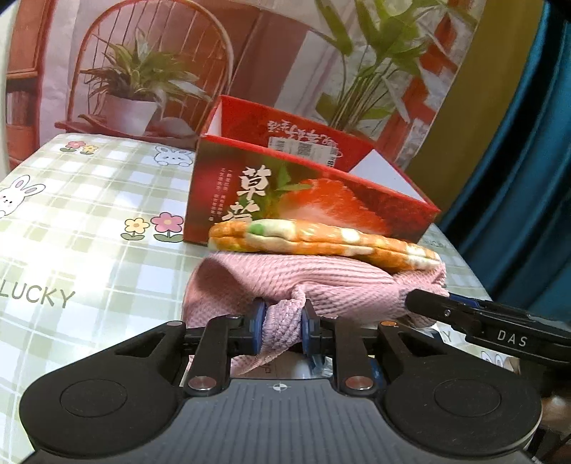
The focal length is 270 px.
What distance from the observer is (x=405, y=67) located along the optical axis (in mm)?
484

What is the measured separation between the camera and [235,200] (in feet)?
0.862

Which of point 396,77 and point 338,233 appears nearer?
point 338,233

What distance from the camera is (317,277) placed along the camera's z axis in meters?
0.157

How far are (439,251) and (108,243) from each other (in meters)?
0.605

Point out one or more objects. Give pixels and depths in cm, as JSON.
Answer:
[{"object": "pink cloth", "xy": [286, 282], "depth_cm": 14.6}, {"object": "orange patterned cloth", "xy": [321, 241], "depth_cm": 17.3}, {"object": "counter", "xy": [89, 221], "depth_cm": 25.4}]

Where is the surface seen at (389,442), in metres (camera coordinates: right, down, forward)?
(0.022, 0.040, 0.039)

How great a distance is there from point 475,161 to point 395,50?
1.512ft

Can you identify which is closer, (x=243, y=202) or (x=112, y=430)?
(x=112, y=430)

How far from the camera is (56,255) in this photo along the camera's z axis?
0.203 metres

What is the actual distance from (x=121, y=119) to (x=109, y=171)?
0.795 ft

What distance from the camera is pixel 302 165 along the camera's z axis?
9.70 inches

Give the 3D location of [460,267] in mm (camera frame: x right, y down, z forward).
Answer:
(407, 59, 501)

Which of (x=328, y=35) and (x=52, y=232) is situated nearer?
(x=52, y=232)

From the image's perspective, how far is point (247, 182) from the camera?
0.825ft

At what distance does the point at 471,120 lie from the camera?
0.590 m

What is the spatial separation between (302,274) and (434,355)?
9.3cm

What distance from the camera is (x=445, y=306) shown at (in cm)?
15.8
